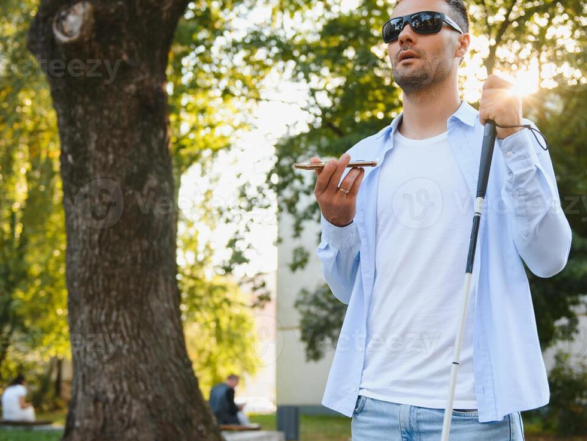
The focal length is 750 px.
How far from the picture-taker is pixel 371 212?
2379 mm

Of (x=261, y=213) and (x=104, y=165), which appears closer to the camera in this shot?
(x=104, y=165)

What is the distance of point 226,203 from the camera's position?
1404cm

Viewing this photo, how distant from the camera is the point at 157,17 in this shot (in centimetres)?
699

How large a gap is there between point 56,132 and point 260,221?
4.35m

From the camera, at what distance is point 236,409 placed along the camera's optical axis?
44.9ft

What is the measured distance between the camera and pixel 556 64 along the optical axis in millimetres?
11338

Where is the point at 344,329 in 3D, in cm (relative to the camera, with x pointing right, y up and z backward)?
(16, -34, -237)

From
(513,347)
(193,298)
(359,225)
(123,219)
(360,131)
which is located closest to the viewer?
(513,347)

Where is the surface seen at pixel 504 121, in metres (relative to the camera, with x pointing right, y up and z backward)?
(0.59, 0.28, -2.11)

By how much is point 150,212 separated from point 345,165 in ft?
16.5

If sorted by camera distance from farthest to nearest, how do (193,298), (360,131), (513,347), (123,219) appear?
(193,298), (360,131), (123,219), (513,347)

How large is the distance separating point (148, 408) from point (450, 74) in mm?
5104

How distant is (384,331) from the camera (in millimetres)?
2212

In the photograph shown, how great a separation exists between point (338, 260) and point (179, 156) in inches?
496

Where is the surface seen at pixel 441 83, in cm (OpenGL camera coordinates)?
(48, 44, -241)

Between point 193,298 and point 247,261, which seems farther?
point 193,298

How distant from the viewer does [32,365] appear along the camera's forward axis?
91.0 ft

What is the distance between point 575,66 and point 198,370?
1980 cm

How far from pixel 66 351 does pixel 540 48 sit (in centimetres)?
2016

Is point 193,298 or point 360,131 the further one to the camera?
point 193,298

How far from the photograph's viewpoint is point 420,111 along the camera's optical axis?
2.45 meters

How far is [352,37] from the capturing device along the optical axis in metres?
12.6
